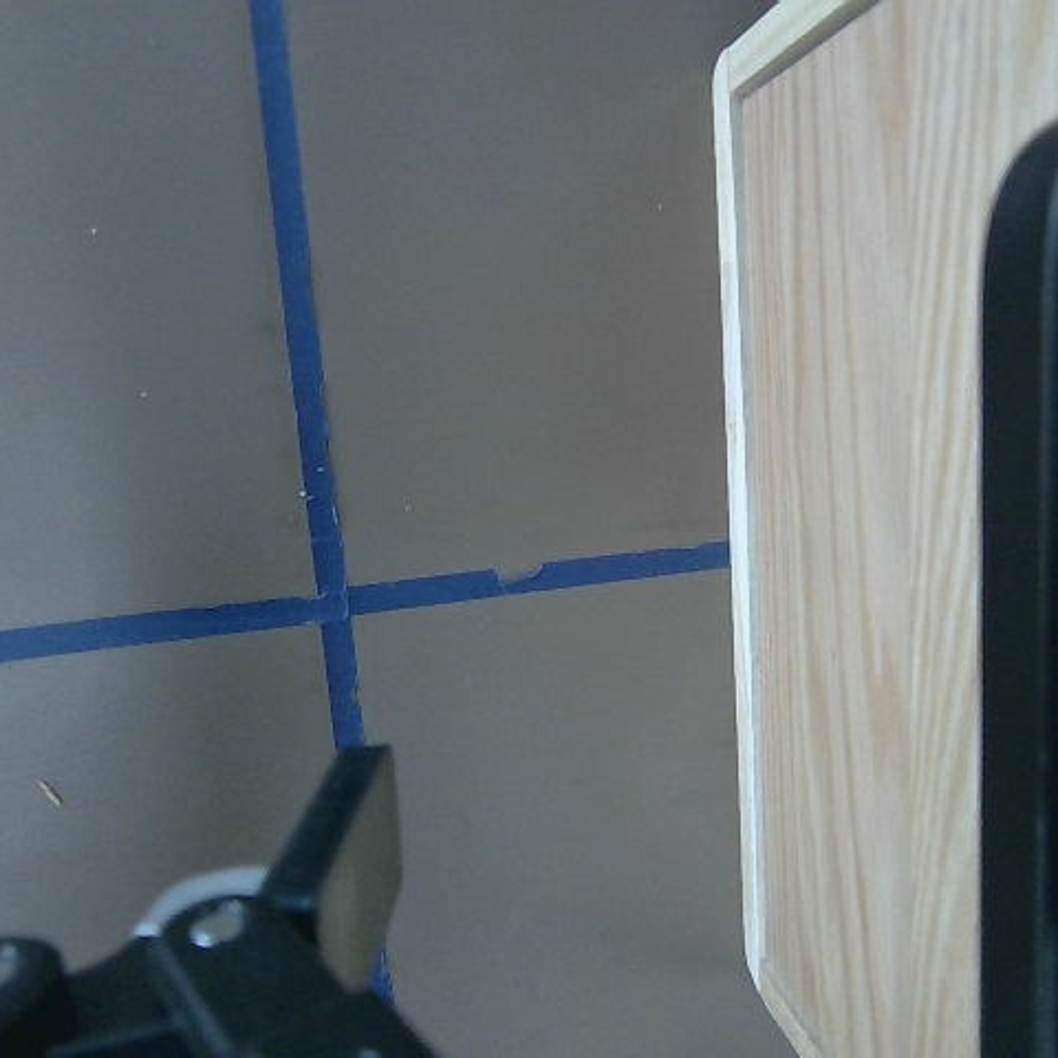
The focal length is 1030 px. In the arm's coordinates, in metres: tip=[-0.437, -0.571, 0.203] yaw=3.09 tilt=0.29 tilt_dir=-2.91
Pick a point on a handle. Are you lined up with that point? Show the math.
Handle: at (1034, 664)
Spot straight below the gripper: (516, 573)
Gap right in the picture ≈ 0.028 m
Gap up in the picture ≈ 0.025 m, after correcting for the viewing angle (in raw pixels, the point is below the landing spot)
Picture right, in the arm's axes = (cos(yaw), sin(yaw)) = (cos(3.09), sin(3.09)) = (-0.999, 0.052)
Picture up, in the arm's axes = (-sin(yaw), cos(yaw)) = (-0.052, -0.999)
Move = gap right × picture right + gap up × picture up = 0.028 × (-0.999, 0.052) + 0.025 × (-0.052, -0.999) = (-0.029, -0.024) m
New position = tip + move = (-0.437, -0.571) + (-0.029, -0.024) = (-0.466, -0.595) m
Distance to move = √((-0.029)² + (-0.024)²) = 0.038 m
Lined up (within 0.02 m)? 0.038 ≥ 0.02, so no
